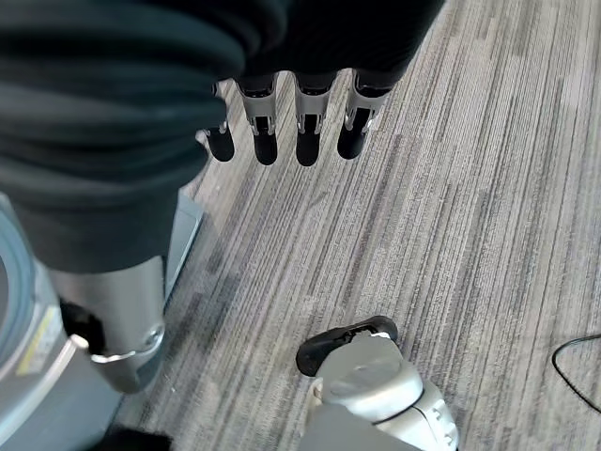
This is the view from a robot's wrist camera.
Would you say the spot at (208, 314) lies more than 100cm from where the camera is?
no
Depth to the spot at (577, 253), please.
48.3cm
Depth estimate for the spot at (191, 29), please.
5.0cm
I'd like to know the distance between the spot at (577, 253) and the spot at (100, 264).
66.8cm
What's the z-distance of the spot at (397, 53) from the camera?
8.3cm
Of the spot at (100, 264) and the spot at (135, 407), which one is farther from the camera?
the spot at (135, 407)
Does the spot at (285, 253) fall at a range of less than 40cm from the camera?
no
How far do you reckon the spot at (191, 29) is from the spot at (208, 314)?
55.9cm
